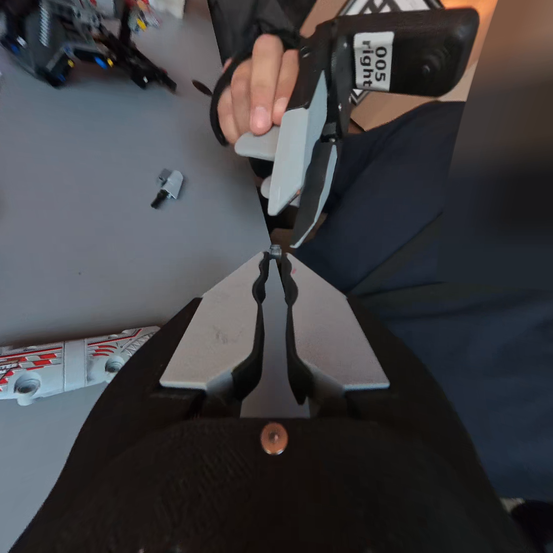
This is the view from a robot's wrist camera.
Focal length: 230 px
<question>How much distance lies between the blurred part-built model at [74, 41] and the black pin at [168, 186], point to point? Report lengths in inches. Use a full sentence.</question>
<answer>Measured point to point, the blurred part-built model at [74, 41] and the black pin at [168, 186] are 6.3 inches apart.</answer>
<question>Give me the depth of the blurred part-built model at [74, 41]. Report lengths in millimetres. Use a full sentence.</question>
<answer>The z-distance from the camera to the blurred part-built model at [74, 41] is 221 millimetres.</answer>
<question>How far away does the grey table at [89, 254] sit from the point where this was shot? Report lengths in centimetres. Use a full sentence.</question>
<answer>The depth of the grey table at [89, 254] is 16.2 centimetres.</answer>
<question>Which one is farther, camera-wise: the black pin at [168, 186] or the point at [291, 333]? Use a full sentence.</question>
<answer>In terms of distance to the camera, between the black pin at [168, 186] and the point at [291, 333] the larger belongs to the black pin at [168, 186].</answer>
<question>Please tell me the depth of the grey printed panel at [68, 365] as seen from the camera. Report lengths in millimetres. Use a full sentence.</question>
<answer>The camera sees the grey printed panel at [68, 365] at a depth of 115 millimetres.</answer>
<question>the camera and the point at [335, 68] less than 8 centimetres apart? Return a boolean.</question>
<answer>false</answer>
